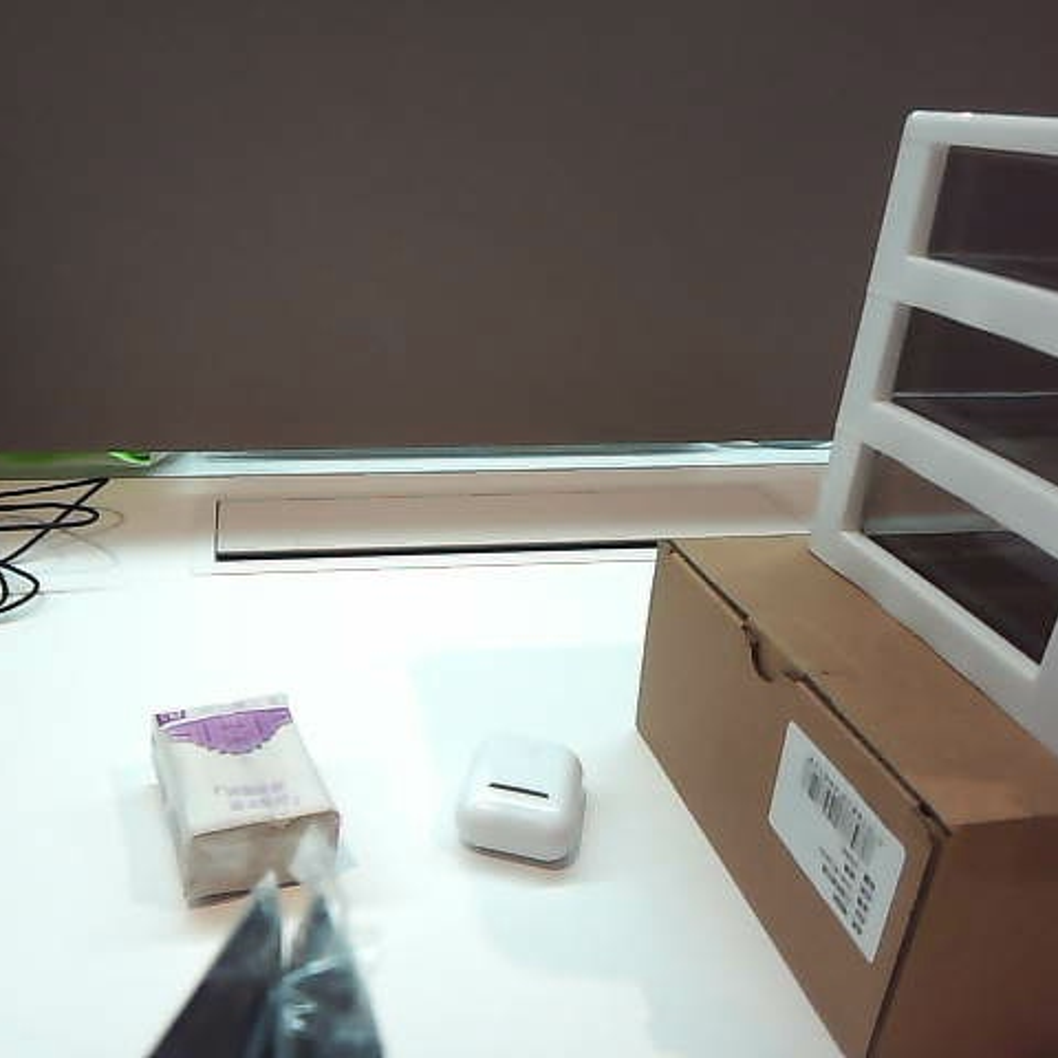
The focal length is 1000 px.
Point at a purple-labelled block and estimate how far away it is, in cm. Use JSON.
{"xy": [243, 796], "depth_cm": 33.8}
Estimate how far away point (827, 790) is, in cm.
28.7
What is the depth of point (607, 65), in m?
0.604
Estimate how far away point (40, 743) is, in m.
0.406
